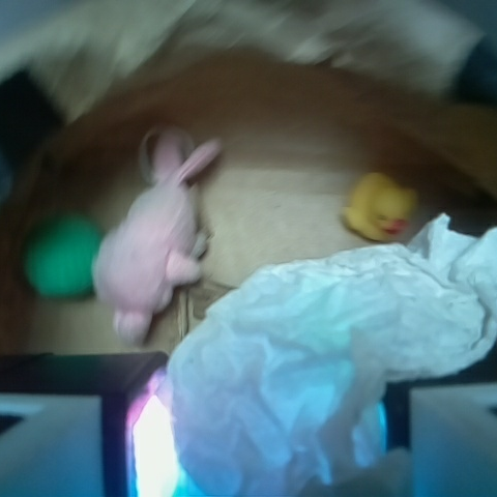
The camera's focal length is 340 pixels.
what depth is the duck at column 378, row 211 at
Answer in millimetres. Roughly 162 millimetres
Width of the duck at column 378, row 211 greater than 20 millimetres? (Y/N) Y
